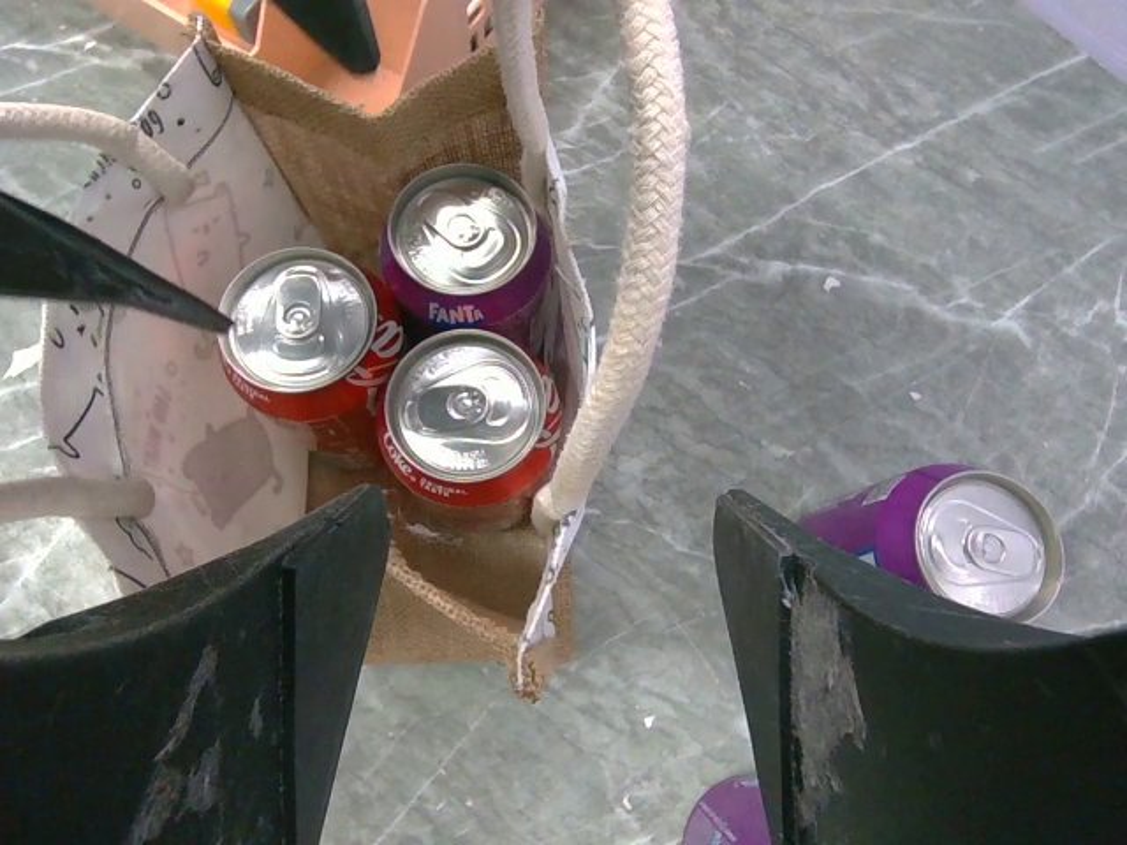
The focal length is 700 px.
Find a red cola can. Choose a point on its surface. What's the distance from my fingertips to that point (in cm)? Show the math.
Where the fingertips would meet: at (562, 495), depth ~ 14.9 cm
Red cola can: at (310, 347), depth ~ 23.6 cm
Forward = object depth - fingertip depth = 23.6 - 14.9 = 8.7 cm
Right of the fingertips ~ -8.8 cm
Down from the fingertips ~ -4.1 cm
Distance = sqrt(forward**2 + right**2 + down**2) = sqrt(8.7**2 + (-8.8)**2 + (-4.1)**2) = 13.0 cm
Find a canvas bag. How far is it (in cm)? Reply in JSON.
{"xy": [240, 166], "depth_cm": 25.8}
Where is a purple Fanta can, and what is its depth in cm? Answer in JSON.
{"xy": [957, 529], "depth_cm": 24.0}
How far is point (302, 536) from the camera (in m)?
0.108
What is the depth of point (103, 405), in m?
0.220
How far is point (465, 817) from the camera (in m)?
0.304
